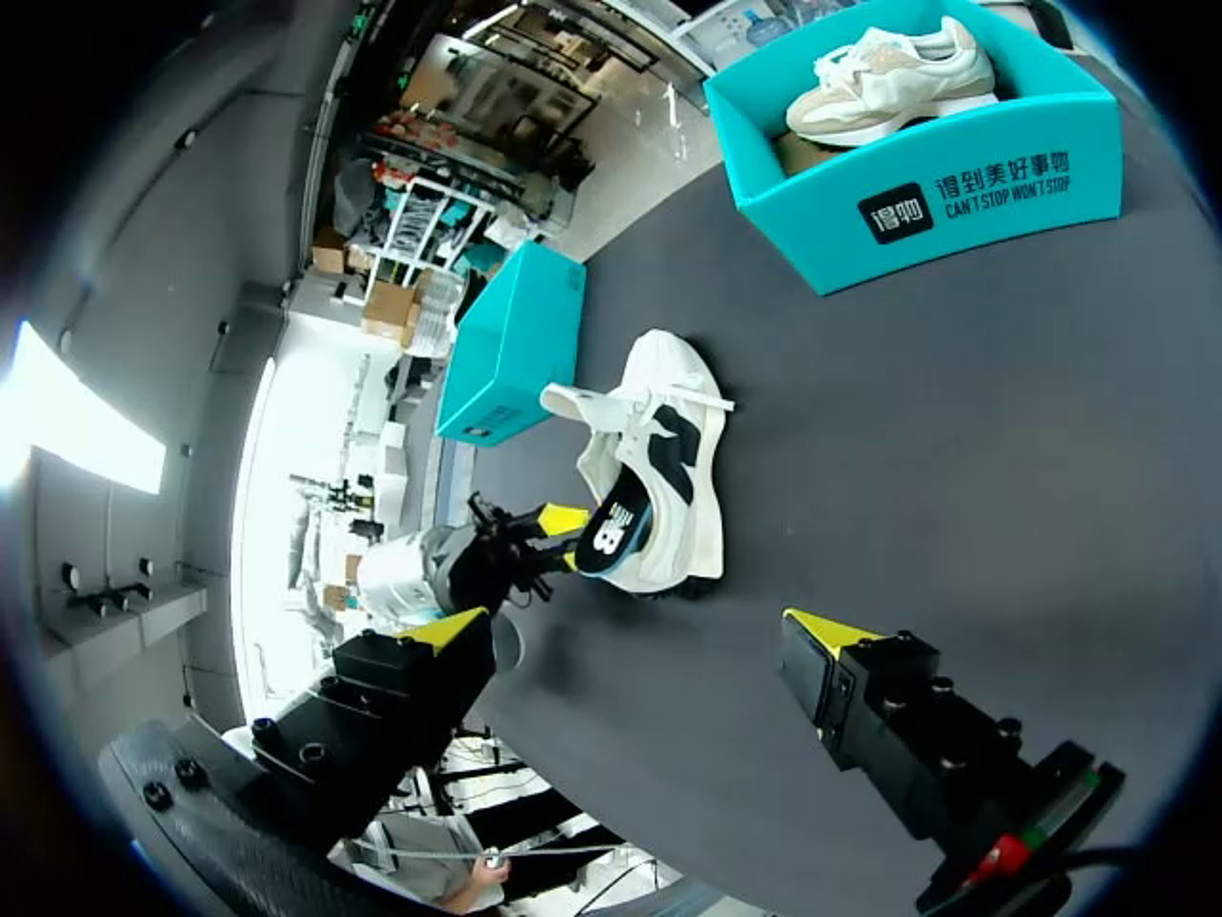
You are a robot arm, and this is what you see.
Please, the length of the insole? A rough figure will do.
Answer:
I'd say 91 mm.
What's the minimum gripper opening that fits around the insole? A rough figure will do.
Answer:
47 mm wide.
